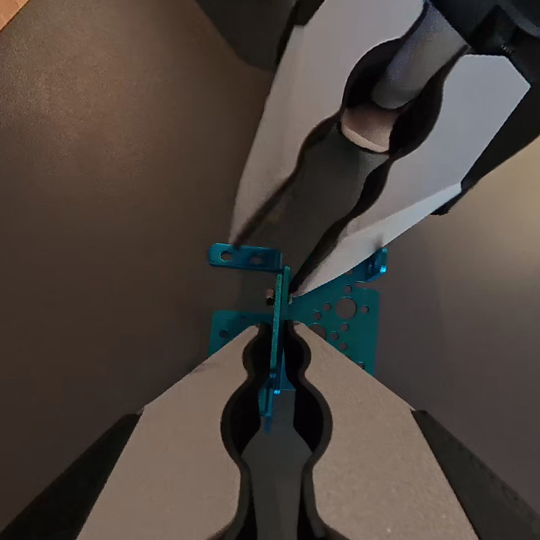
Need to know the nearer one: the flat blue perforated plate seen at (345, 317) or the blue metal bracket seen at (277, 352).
The blue metal bracket
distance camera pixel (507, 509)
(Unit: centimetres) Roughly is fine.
About 7 cm
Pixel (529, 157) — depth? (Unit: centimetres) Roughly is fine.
About 36 cm
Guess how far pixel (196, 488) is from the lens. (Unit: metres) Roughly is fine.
About 0.07 m
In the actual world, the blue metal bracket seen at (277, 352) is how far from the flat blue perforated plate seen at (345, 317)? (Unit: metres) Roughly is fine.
About 0.05 m
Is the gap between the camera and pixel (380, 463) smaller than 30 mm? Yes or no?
No
